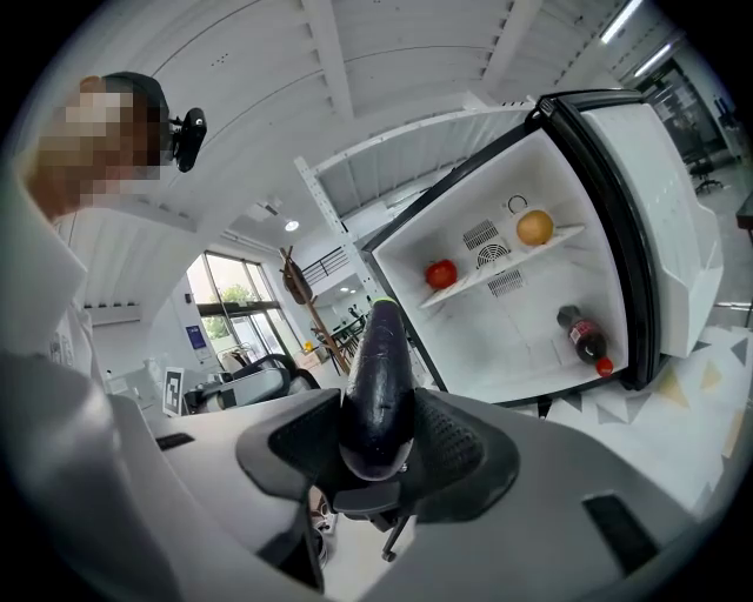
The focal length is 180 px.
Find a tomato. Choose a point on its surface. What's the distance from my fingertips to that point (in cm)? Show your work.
Where the fingertips would meet: pixel (365, 384), depth ≈ 10.7 cm
Tomato: pixel (441, 275), depth ≈ 43.5 cm
Forward = object depth - fingertip depth = 43.5 - 10.7 = 32.8 cm
Right of the fingertips ≈ 17.3 cm
Down from the fingertips ≈ -11.8 cm
Total distance = √(forward² + right² + down²) = √(32.8² + 17.3² + (-11.8)²) = 38.9 cm
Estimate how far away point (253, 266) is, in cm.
527.0
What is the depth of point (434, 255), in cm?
48.6
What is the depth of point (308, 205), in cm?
489.9
